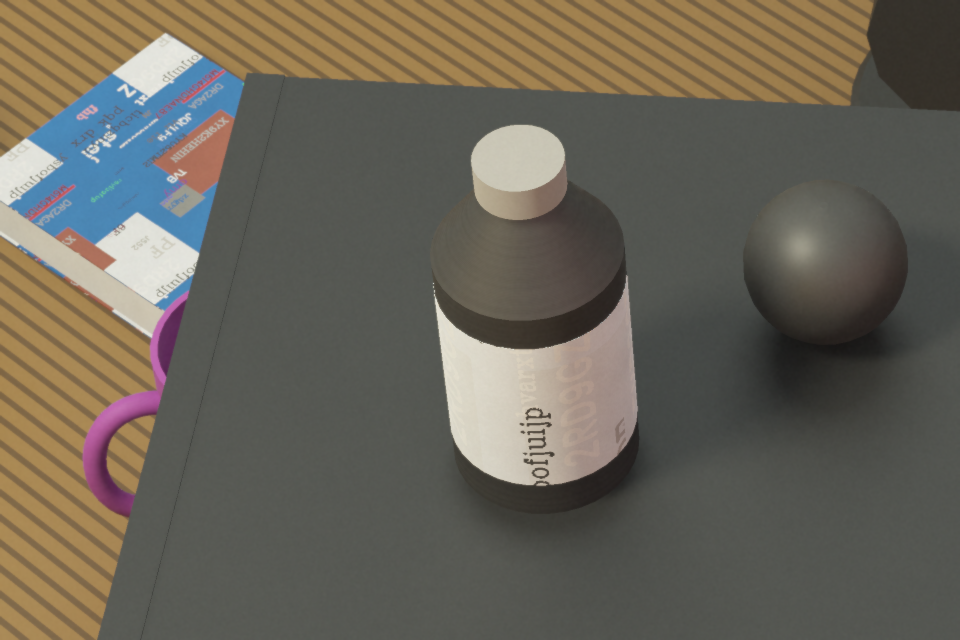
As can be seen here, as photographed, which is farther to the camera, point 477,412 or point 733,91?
point 733,91

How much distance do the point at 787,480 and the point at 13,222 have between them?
1.984ft

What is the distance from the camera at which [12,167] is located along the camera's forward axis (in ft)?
6.671

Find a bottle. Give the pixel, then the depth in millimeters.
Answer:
[535,330], 1451 millimeters

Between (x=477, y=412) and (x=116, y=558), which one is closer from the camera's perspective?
(x=477, y=412)

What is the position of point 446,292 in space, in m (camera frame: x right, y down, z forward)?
(-0.011, -0.009, 1.459)

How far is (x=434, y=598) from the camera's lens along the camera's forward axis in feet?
4.912

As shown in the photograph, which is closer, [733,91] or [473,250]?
[473,250]

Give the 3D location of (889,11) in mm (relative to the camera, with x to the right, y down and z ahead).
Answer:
(173, -130, 1902)

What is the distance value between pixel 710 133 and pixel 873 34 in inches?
11.65

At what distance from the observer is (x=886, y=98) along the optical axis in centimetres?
201.0

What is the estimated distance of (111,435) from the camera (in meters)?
1.848

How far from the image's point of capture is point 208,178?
2.019 meters

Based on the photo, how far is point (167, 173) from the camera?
2023mm

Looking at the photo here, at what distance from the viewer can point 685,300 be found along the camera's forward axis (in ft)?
5.183

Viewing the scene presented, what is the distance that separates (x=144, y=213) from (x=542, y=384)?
0.567m

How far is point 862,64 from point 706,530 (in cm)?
56.2

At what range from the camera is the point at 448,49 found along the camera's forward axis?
2103mm
